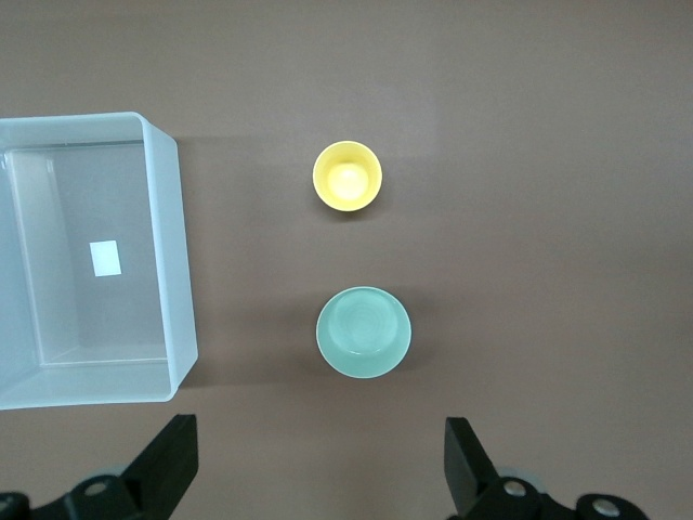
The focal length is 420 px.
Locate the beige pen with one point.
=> I can't see the beige pen here.
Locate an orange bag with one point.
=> I can't see the orange bag here.
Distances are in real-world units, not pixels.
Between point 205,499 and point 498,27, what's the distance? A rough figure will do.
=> Approximately 758 mm
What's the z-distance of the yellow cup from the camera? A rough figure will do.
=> Approximately 541 mm
